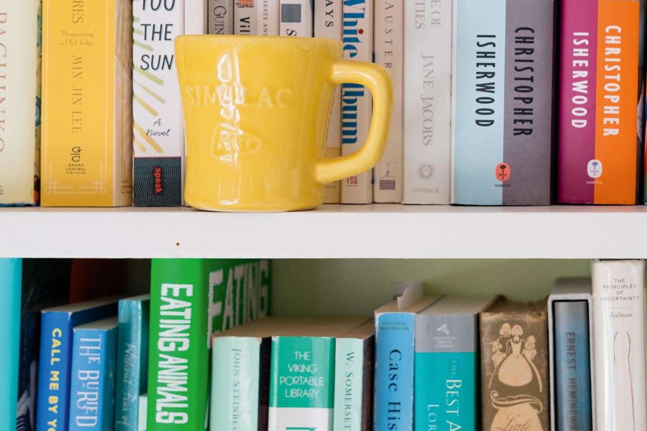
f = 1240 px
(1) Could you estimate how far the yellow ceramic mug is from the camera?
Solution: The camera is 62.8 cm from the yellow ceramic mug.
(2) Next, the distance between the white book spine seen at (159, 3) and the yellow ceramic mug seen at (270, 119).
Solution: I'd say 10.3 cm.
(3) depth of pixel (78, 82)
Solution: 67.0 cm, roughly.
(4) From where this photo was taken, how far away is the white book spine seen at (159, 3)?
Solution: Maybe 67.7 cm.
(5) Report the depth value at pixel (626, 107).
Solution: Roughly 66.6 cm from the viewpoint.
(6) Pixel (358, 22) closer than 30 cm to the lens?
Solution: No.
